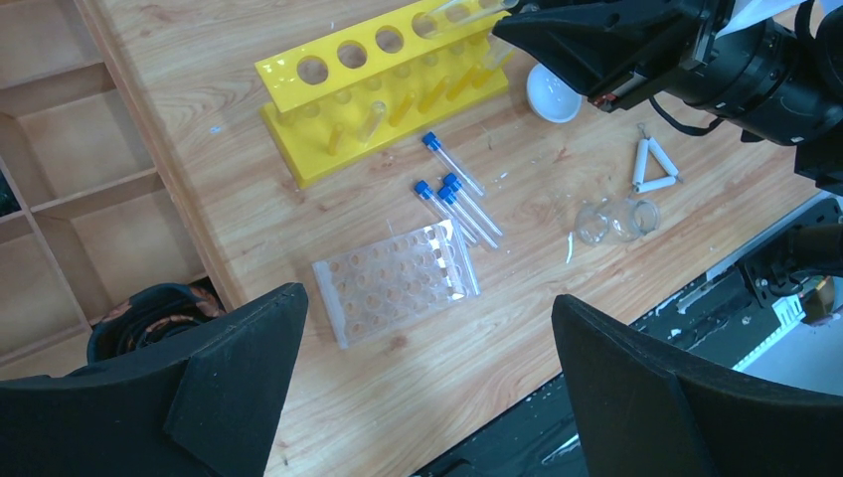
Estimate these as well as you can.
* **gap fingertips the dark patterned cloth at pixel (171, 307):** 22 cm
* **the glossy yellow rack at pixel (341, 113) range from camera:** 38 cm
